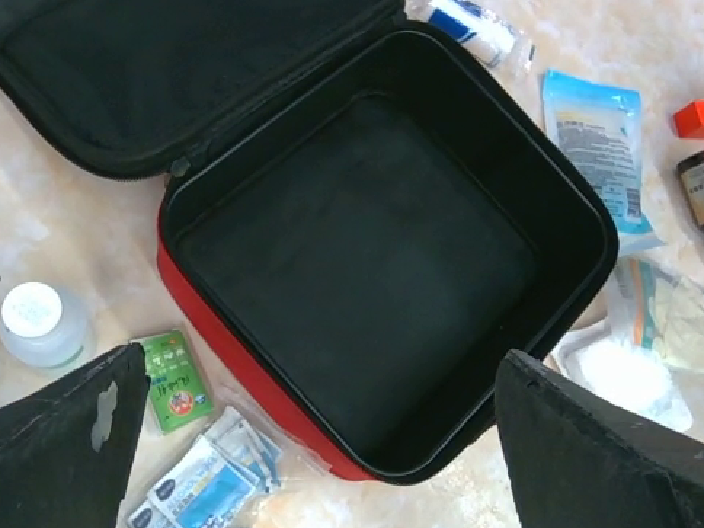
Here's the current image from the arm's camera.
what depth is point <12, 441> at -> 85 mm
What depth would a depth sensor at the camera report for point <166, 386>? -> 388 mm
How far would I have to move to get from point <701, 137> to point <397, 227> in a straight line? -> 332 mm
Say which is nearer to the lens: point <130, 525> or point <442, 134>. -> point <130, 525>
